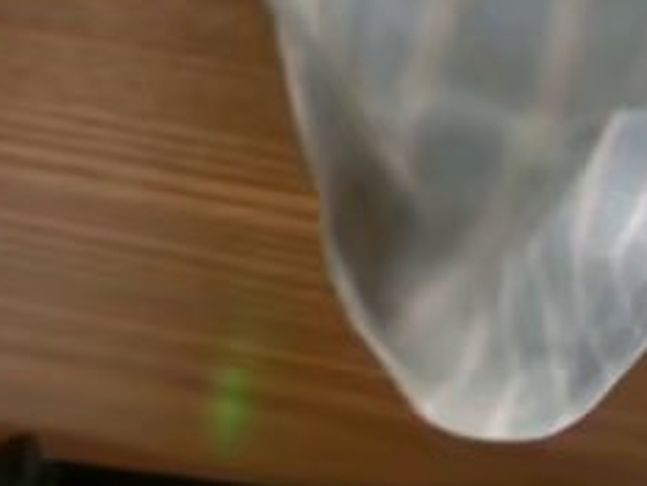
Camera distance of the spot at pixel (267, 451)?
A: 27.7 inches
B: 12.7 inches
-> B
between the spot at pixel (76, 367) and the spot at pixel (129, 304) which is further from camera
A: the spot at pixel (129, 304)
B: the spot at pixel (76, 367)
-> B
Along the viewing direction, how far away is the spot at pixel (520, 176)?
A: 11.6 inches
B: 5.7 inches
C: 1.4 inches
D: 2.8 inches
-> B
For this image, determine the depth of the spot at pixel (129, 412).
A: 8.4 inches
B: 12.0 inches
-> B
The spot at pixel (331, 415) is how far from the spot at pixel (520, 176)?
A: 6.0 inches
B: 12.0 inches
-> A
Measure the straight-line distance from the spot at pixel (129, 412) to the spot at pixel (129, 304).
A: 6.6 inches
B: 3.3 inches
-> B
